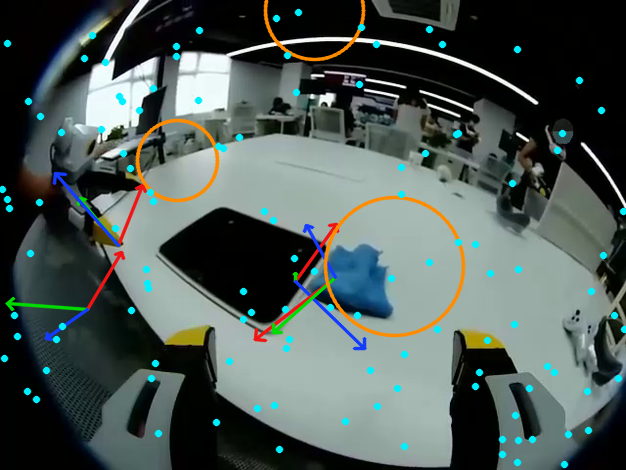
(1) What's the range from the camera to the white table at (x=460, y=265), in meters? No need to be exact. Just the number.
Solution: 0.32
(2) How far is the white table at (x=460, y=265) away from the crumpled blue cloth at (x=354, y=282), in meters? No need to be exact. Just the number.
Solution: 0.24
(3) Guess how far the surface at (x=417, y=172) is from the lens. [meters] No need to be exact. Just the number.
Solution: 0.84
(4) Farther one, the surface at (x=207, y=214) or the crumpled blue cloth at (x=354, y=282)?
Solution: surface at (x=207, y=214)
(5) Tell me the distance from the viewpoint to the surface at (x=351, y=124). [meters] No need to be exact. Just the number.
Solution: 2.23
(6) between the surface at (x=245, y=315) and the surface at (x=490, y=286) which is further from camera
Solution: surface at (x=490, y=286)
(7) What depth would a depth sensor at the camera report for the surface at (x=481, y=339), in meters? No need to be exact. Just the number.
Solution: 0.07
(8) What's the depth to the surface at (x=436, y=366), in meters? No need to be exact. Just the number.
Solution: 0.17
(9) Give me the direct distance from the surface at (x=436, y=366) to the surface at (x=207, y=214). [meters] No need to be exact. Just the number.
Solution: 0.42
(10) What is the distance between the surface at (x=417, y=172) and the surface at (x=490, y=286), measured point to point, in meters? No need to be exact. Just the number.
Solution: 0.70
